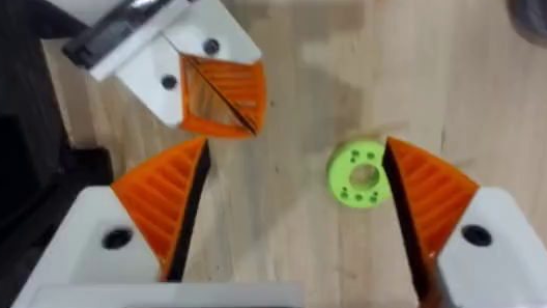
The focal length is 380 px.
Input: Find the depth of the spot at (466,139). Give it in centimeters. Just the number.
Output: 46.6
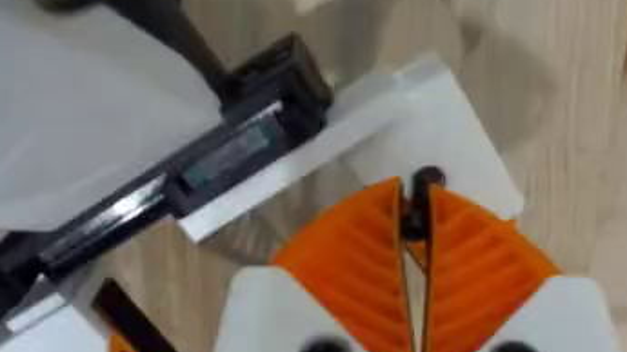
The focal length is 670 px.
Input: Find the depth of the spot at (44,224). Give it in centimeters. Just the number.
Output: 17.6
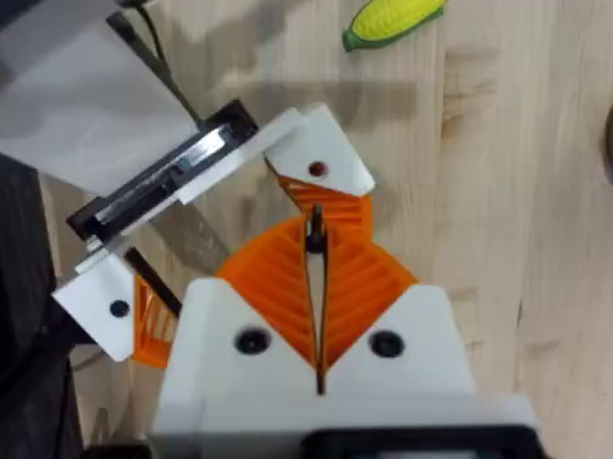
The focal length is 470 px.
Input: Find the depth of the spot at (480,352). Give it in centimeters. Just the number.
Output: 47.5
